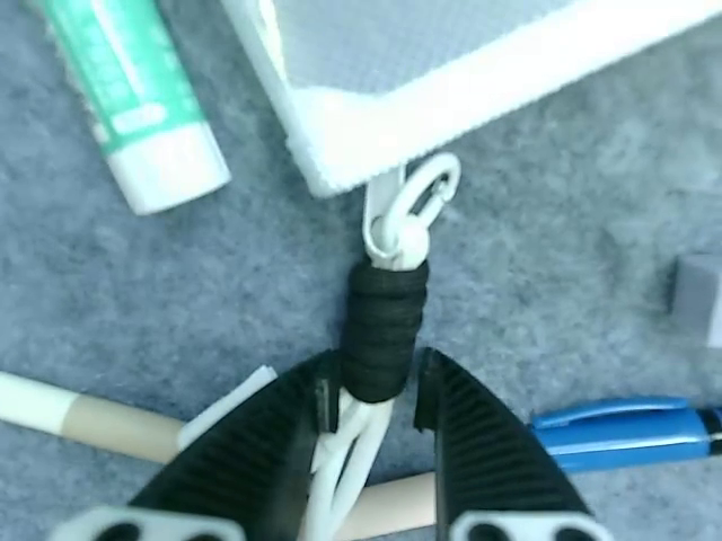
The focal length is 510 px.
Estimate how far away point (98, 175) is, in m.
0.109
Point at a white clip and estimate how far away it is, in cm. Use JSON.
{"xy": [408, 211], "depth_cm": 11.0}
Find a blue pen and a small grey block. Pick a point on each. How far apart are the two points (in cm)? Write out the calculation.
Blue pen: pixel (621, 433), depth ~ 11.8 cm
Small grey block: pixel (700, 299), depth ~ 10.5 cm
Offset in the image plane ~ 3.3 cm
Depth offset = 11.8 - 10.5 = 1.3 cm
Straight-line distance = sqrt(offset in the image plane**2 + depth offset**2) = sqrt(3.3**2 + 1.3**2) = 3.5 cm
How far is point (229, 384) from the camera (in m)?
0.127
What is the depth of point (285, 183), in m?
0.107
